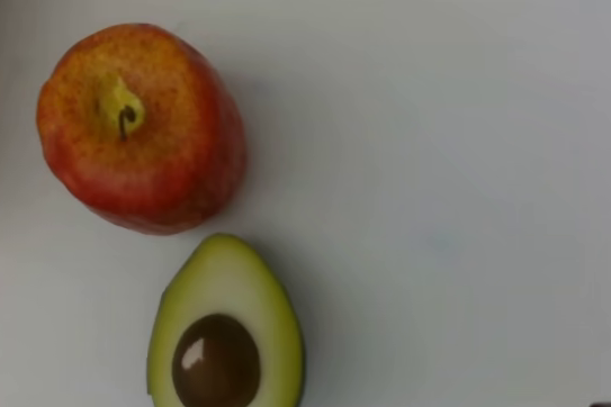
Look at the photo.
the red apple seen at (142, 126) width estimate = 8 centimetres
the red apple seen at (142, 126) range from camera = 25 centimetres
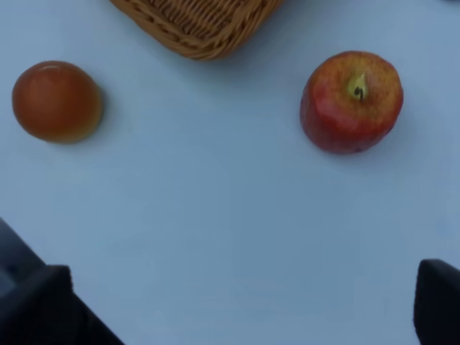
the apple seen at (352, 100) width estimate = 7 centimetres
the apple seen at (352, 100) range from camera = 31 centimetres
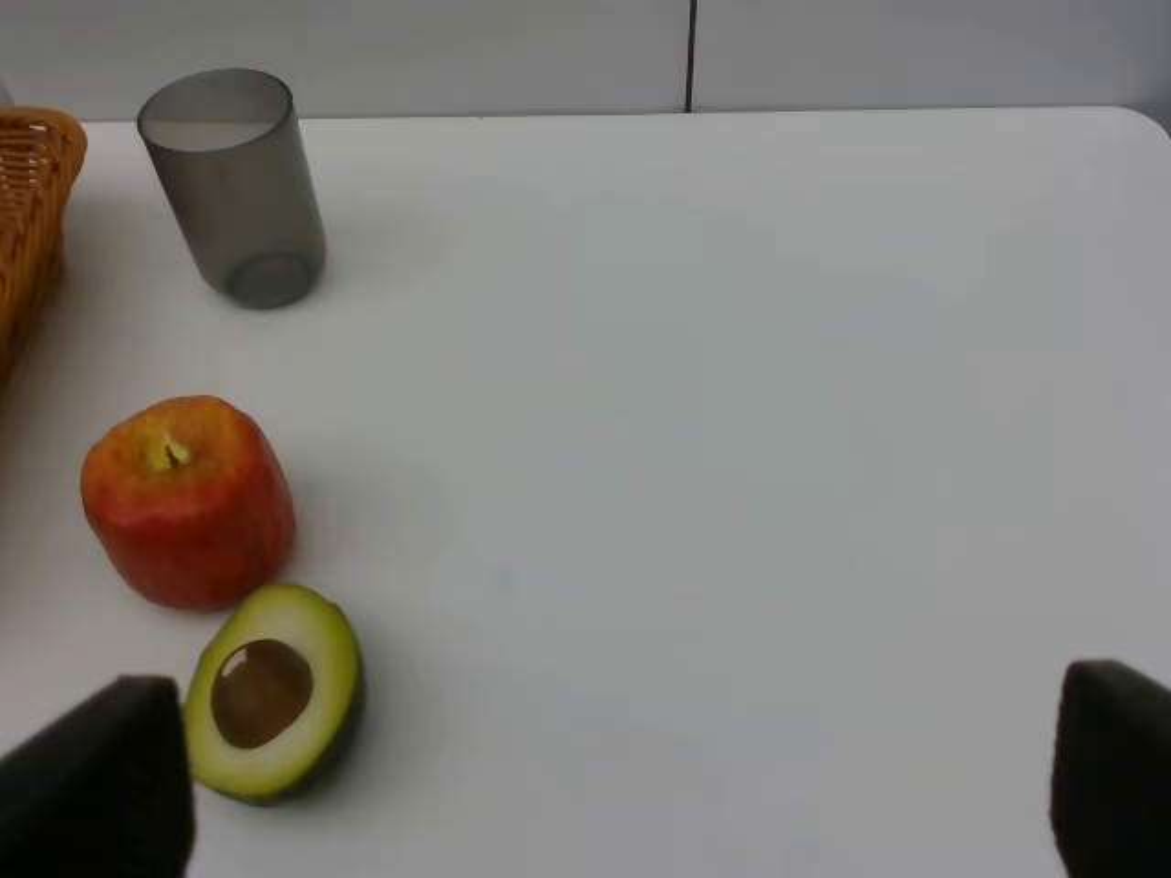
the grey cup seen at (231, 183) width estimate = 7 centimetres
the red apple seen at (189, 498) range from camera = 40 centimetres
